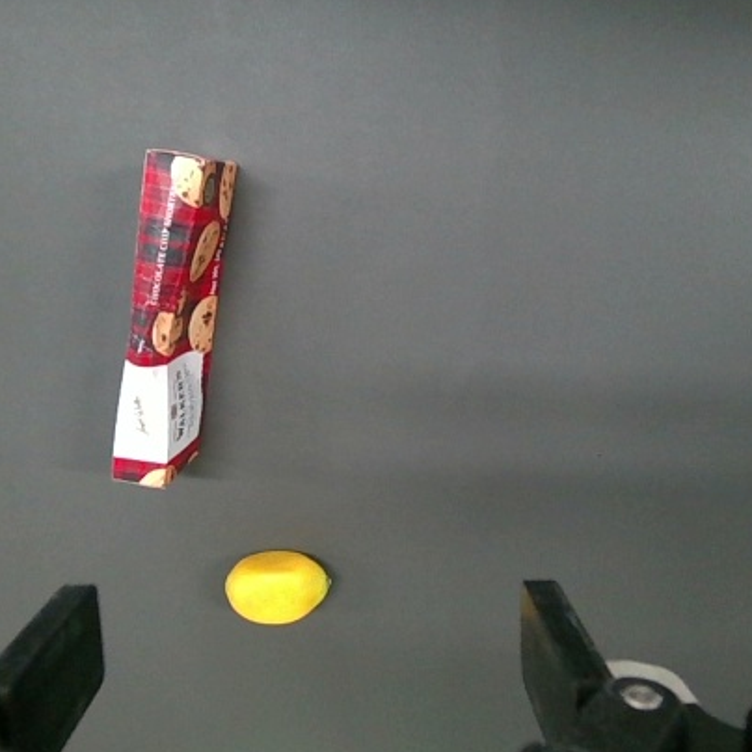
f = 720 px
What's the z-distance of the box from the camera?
The depth is 470 mm.
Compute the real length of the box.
Roughly 225 mm.
